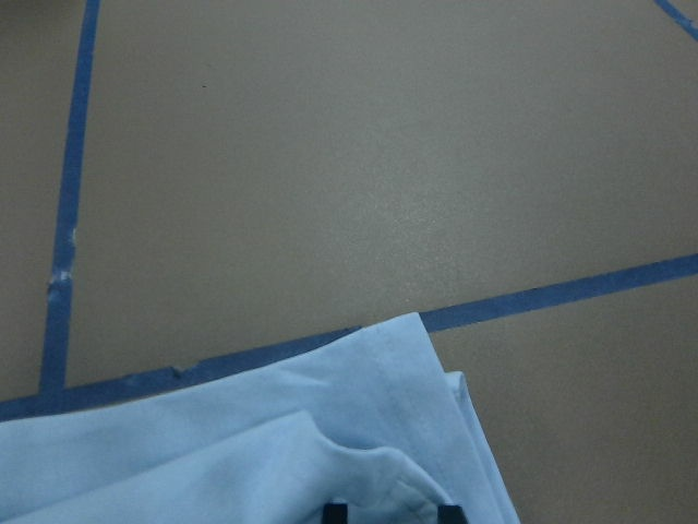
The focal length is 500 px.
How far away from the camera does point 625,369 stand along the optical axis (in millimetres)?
203

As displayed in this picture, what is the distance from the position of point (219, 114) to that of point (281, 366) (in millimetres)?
169

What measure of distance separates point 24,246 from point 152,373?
0.100 meters

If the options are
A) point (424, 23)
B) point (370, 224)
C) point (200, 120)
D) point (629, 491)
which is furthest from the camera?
point (424, 23)

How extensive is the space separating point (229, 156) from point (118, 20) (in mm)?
170

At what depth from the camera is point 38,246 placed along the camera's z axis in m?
0.242

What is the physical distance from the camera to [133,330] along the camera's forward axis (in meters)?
0.215

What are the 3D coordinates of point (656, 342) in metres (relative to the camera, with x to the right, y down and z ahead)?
(0.127, 0.034, 0.210)

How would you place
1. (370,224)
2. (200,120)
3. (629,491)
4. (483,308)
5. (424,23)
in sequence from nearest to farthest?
1. (629,491)
2. (483,308)
3. (370,224)
4. (200,120)
5. (424,23)

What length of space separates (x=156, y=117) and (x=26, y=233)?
9.7 cm

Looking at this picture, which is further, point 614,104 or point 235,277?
point 614,104

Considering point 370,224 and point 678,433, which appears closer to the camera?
point 678,433

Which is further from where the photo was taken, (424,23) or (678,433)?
(424,23)

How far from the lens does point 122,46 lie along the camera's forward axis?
1.105 feet

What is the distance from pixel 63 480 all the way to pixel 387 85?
0.259 meters

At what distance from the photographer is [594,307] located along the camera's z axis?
8.64 inches

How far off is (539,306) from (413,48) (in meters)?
0.199

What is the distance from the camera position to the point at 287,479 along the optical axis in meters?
0.164

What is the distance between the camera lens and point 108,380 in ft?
0.664

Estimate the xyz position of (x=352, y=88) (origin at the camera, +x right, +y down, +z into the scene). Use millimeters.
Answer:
(1, -105, 309)

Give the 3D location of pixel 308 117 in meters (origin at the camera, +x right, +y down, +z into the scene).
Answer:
(-0.025, -0.083, 0.294)

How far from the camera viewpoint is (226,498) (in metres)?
0.164

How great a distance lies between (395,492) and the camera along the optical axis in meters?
0.167
